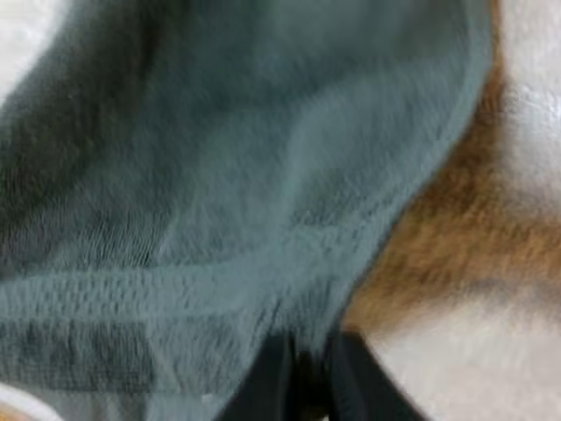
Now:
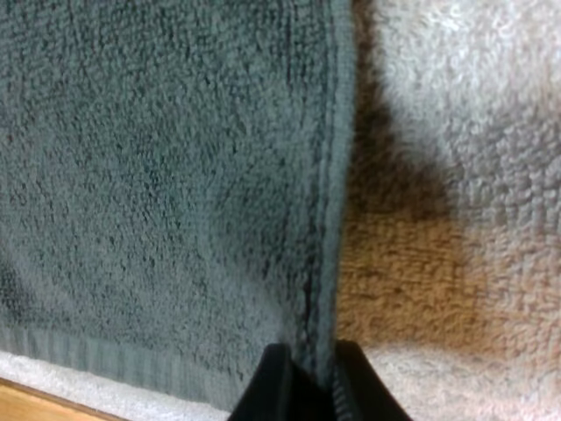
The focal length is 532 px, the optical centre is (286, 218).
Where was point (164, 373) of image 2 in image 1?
out of view
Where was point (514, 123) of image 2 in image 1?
out of view
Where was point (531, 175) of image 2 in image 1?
out of view
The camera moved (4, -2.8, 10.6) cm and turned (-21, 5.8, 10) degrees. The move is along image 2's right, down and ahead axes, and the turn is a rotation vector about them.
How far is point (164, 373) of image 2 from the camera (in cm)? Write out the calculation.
In image 1: out of view, so can't triangulate
Estimated depth ≈ 18.3 cm
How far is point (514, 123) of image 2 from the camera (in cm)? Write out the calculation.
In image 1: out of view, so can't triangulate
Estimated depth ≈ 10.4 cm
